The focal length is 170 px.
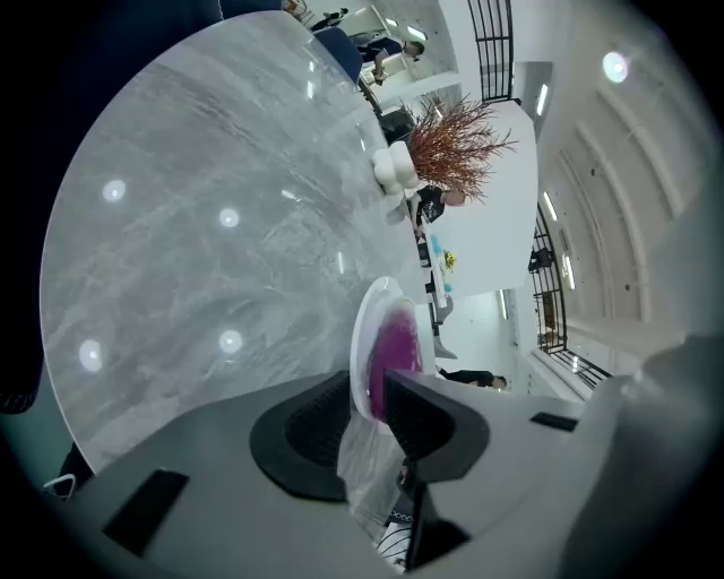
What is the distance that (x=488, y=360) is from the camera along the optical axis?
4.334 m

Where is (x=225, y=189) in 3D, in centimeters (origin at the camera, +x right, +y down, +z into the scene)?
(-7.7, -5.5, 7.2)

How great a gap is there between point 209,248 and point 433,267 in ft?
4.154

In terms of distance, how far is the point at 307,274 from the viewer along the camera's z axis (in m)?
0.121

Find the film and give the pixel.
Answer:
[365,481]

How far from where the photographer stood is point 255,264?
0.086 m

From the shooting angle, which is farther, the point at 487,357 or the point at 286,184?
the point at 487,357

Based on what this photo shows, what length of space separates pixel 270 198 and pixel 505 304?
18.531 feet

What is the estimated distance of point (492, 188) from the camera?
7.852ft

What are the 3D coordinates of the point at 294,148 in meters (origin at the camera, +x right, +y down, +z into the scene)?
(-0.064, -0.128, 0.125)

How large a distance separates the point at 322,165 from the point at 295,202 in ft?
0.263

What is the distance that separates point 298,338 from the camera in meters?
0.103

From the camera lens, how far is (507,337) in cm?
409.1

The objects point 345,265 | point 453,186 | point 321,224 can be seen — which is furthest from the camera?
point 453,186

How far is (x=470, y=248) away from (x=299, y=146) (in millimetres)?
3193

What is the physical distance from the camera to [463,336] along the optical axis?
4.697 meters

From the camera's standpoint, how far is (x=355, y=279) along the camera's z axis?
0.595 ft

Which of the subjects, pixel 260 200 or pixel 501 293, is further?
pixel 501 293
